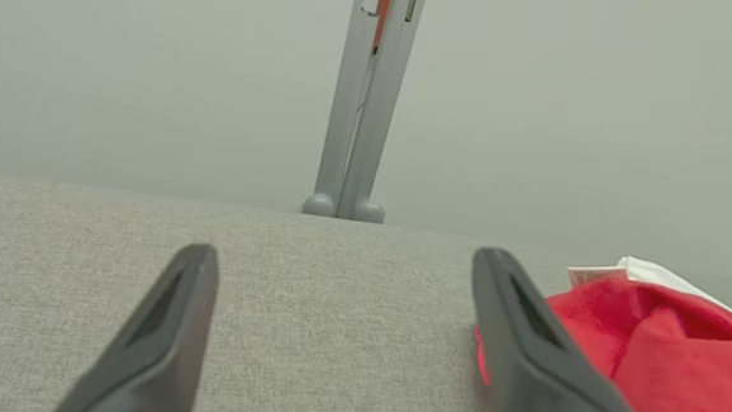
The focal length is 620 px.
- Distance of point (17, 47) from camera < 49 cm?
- no
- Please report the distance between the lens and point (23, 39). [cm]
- 63.5 cm
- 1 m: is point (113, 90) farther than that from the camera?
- no
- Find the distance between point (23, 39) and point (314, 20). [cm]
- 31.0 cm
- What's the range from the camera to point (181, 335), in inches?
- 3.2 in
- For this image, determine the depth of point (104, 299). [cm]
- 30.1 cm
